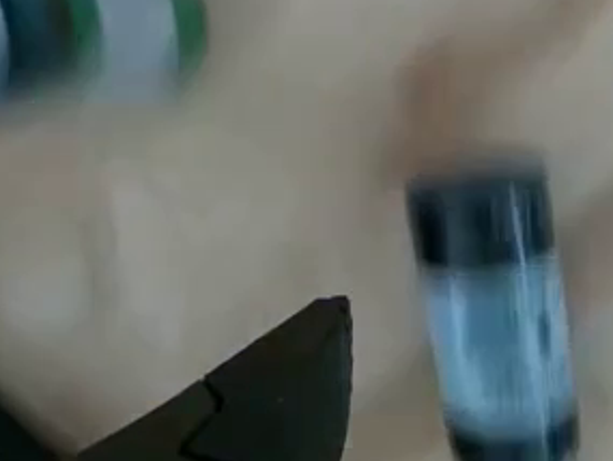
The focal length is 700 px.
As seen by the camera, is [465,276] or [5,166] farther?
[5,166]

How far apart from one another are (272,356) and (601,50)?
0.137 meters

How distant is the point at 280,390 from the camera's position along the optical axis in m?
0.075

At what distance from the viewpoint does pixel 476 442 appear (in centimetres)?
17.7

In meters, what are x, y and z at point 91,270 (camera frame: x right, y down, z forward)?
(-0.061, 0.011, 0.216)

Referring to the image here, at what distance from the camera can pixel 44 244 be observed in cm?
21.6

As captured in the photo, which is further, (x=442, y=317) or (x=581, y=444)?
(x=581, y=444)

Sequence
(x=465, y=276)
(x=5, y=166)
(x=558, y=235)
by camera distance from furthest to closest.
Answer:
(x=5, y=166)
(x=558, y=235)
(x=465, y=276)

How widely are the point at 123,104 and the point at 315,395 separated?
137 mm

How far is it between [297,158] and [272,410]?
131mm

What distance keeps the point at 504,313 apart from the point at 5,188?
144mm

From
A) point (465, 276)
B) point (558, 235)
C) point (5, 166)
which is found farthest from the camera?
point (5, 166)

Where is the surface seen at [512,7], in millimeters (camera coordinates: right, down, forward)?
(54, -59, 175)

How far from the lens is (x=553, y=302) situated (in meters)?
0.167

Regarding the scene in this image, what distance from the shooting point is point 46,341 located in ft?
0.737

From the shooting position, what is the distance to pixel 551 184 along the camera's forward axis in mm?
186

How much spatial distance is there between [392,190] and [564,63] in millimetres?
59

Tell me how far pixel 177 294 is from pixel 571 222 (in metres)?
0.116

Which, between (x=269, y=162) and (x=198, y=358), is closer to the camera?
(x=269, y=162)

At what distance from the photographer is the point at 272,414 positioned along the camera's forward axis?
0.071 meters

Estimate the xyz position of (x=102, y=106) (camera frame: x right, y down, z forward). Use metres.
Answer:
(-0.055, -0.034, 0.202)

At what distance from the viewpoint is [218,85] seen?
0.195 m

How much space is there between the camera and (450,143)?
0.616ft
